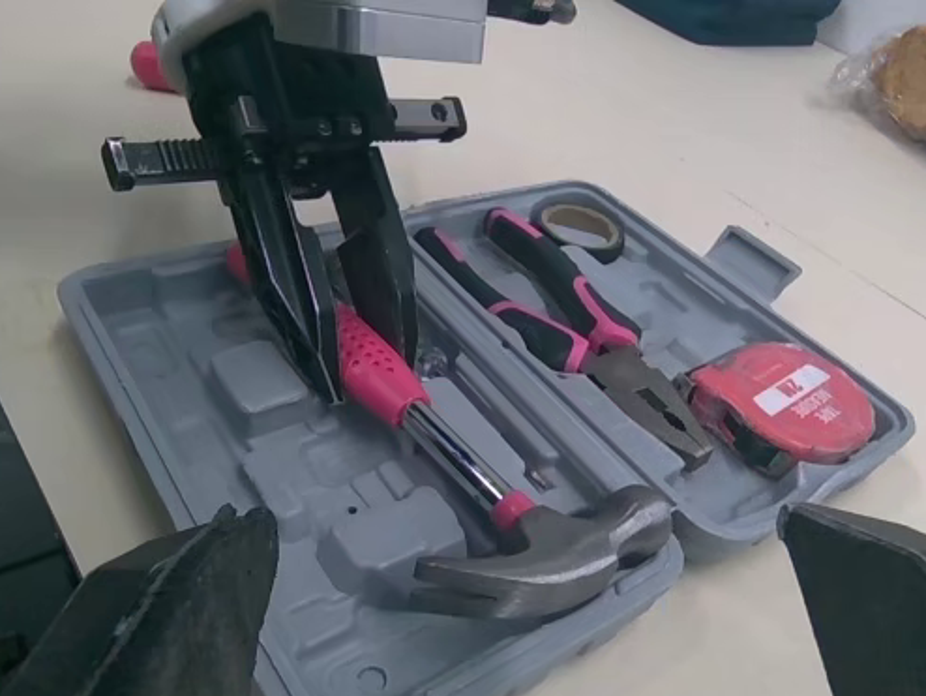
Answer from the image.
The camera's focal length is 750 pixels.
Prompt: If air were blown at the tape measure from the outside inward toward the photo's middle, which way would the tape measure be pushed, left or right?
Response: left

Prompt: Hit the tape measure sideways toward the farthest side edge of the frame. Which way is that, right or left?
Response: left

